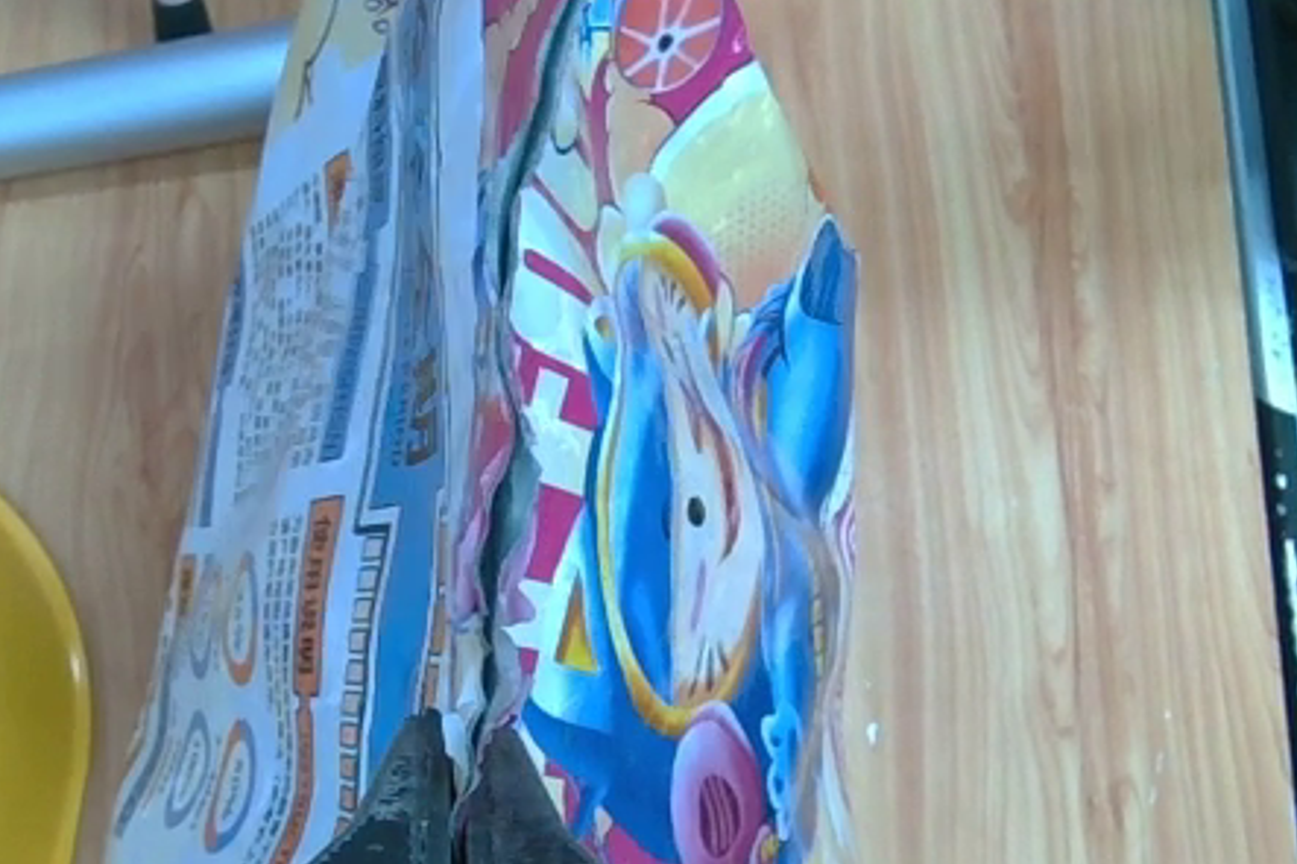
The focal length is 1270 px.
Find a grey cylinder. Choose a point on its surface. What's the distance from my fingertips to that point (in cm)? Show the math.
Where the fingertips would meet: at (462, 749), depth ≈ 14.9 cm
Grey cylinder: at (171, 98), depth ≈ 41.0 cm
Ahead = object depth - fingertip depth = 41.0 - 14.9 = 26.1 cm
Right of the fingertips ≈ -9.7 cm
Down from the fingertips ≈ -18.1 cm
Distance = sqrt(ahead^2 + right^2 + down^2) = sqrt(26.1^2 + (-9.7)^2 + (-18.1)^2) = 33.2 cm
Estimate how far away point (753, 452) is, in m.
0.234
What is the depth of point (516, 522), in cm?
15.4
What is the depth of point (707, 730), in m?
0.202
